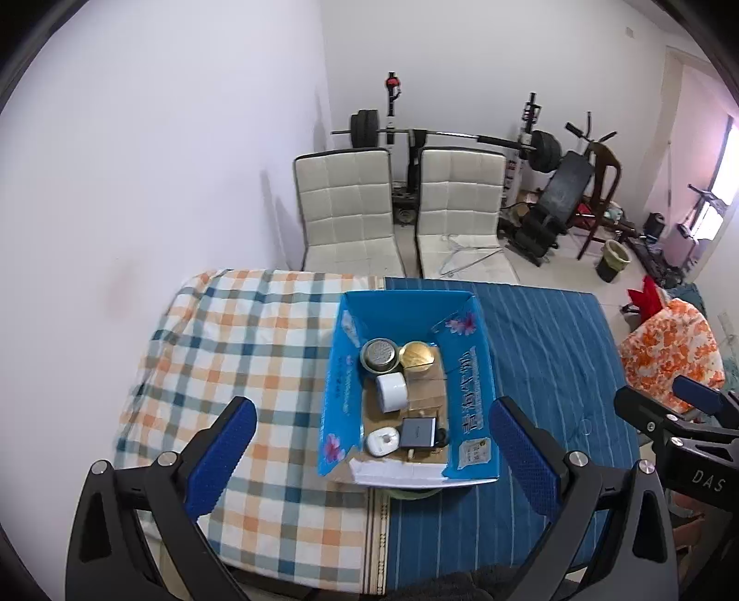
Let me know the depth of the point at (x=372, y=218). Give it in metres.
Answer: 1.201 m
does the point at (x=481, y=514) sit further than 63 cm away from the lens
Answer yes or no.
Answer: No
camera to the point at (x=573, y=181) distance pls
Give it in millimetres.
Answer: 1468 mm
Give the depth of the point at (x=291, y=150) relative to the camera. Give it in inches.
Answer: 50.1 in
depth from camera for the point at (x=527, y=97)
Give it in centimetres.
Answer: 145.0 cm
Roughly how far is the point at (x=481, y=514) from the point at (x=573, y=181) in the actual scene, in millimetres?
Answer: 2105 mm
